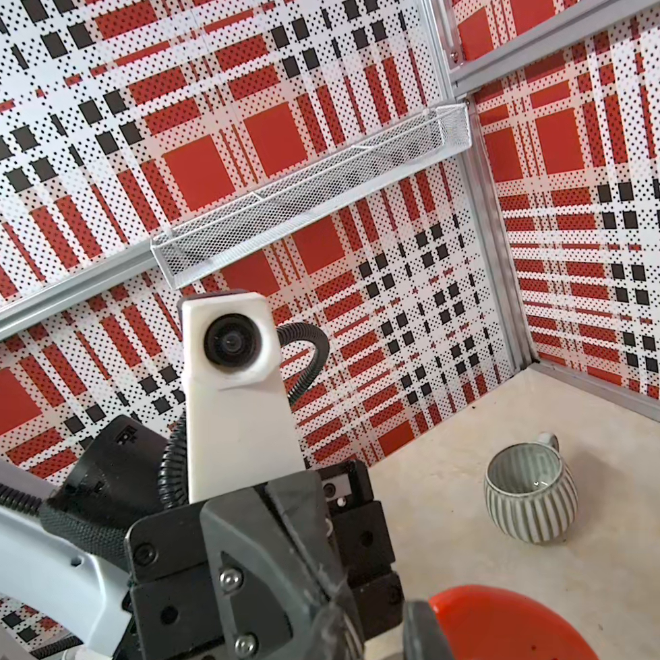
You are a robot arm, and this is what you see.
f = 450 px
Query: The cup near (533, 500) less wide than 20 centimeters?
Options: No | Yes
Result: Yes
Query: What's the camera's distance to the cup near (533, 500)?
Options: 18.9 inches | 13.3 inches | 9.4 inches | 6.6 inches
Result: 18.9 inches
